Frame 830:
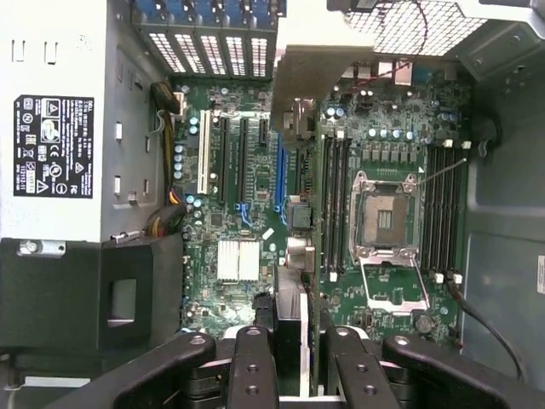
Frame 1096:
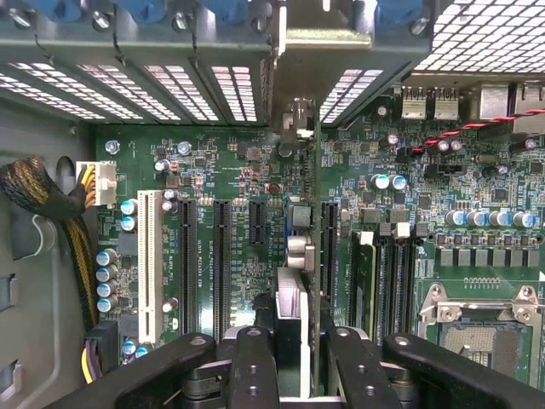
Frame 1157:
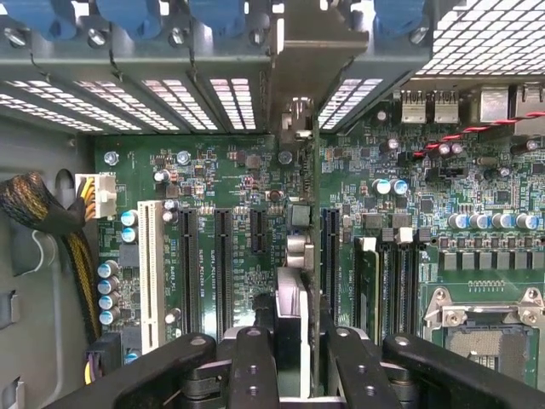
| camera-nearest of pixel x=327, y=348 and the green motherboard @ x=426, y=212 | pixel x=327, y=348 |
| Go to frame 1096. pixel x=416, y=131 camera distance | 193 mm |
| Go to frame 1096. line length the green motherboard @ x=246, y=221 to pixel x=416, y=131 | 112 mm |
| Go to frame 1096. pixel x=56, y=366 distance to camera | 172 mm |
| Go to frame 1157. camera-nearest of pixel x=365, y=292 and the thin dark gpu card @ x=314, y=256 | the thin dark gpu card @ x=314, y=256 |
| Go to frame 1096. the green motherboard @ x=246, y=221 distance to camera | 198 mm |
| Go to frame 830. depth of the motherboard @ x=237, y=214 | 361 mm |
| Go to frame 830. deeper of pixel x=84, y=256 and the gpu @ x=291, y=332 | pixel x=84, y=256 |
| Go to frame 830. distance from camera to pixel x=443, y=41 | 296 mm |
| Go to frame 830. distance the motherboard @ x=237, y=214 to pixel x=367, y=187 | 141 mm |
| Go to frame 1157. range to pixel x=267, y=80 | 102 mm |
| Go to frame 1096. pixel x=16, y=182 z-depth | 127 mm |
